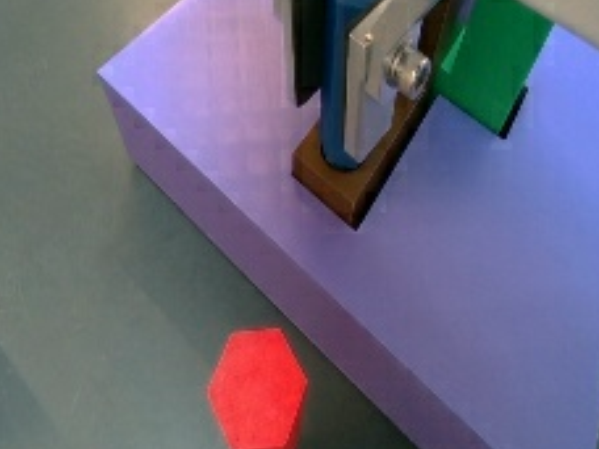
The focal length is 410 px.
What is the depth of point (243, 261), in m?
0.197
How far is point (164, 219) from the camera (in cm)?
22.1
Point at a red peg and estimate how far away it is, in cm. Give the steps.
Position in the image: (261, 403)
Edge pixels: (211, 409), (303, 409)
Size in pixels = 303 - 211 = 92 px
True size ≈ 2.0 cm
Depth = focal length * true size / size in pixels = 410 * 2.0 / 92 = 8.9 cm
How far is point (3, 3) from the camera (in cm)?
28.2
